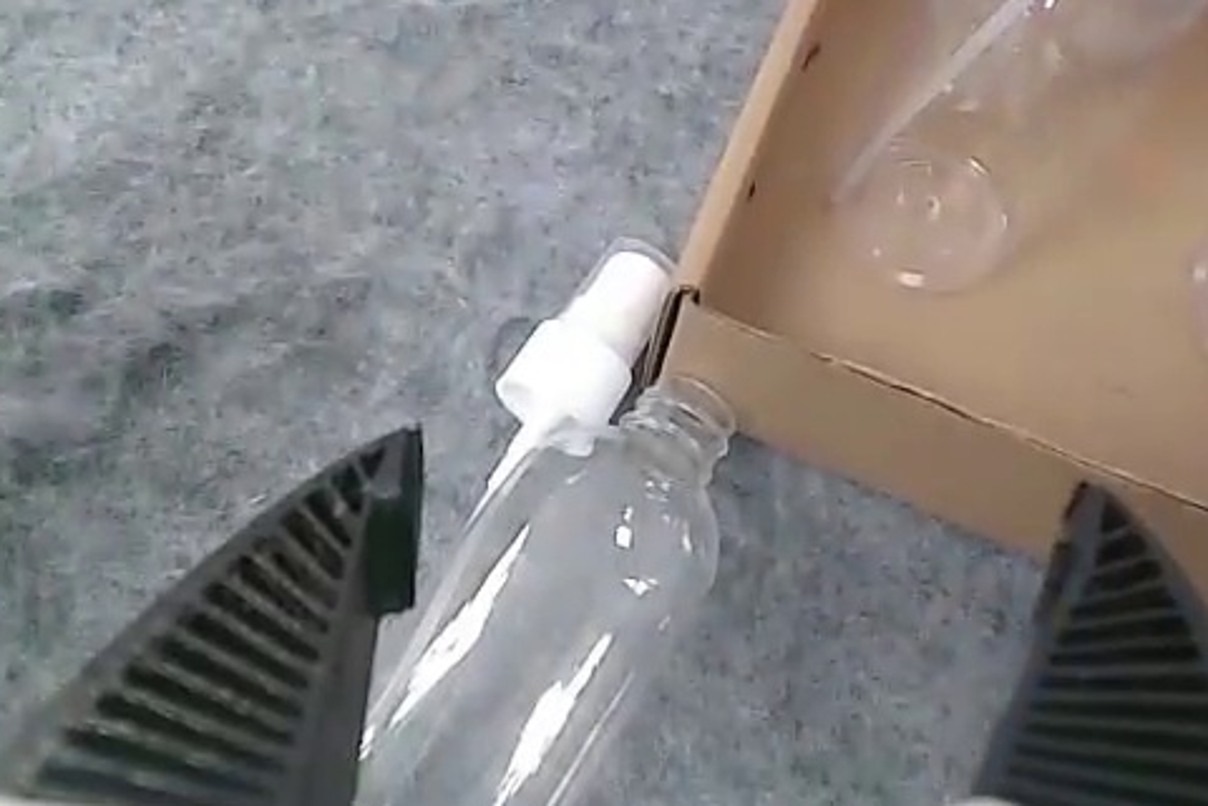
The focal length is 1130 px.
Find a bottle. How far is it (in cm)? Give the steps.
Pixel: (582, 567)
Opposite edges: (442, 580), (633, 701)
Span in pixels = sqrt((633 - 442)^2 + (701 - 580)^2) = 226 px
Physical span ≈ 4.2 cm
Distance from the camera = focal length * physical span / span in pixels = 1130 * 4.2 / 226 = 21.0 cm
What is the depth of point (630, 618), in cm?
21.1
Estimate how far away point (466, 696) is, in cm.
21.1
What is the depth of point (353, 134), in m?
0.27
